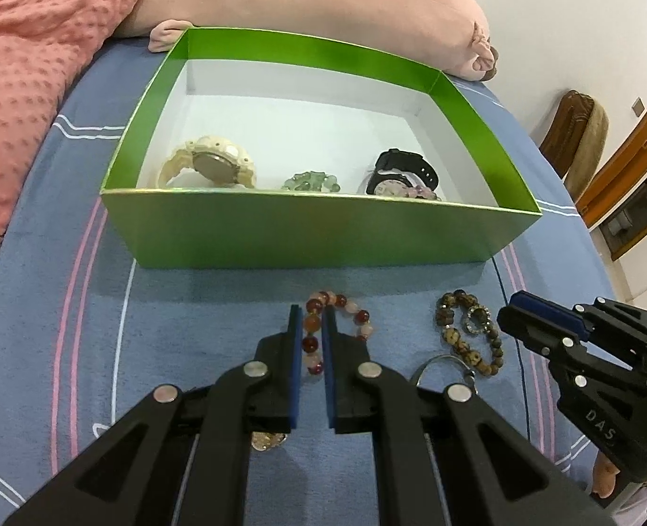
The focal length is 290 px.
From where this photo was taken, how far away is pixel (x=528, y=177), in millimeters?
351 millimeters
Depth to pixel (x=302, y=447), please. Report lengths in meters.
0.134 meters
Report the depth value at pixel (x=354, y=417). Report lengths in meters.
0.071 meters
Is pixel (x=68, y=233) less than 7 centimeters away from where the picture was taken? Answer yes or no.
no
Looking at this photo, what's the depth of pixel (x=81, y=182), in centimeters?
16.1 centimeters
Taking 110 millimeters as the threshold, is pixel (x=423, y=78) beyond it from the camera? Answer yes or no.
yes
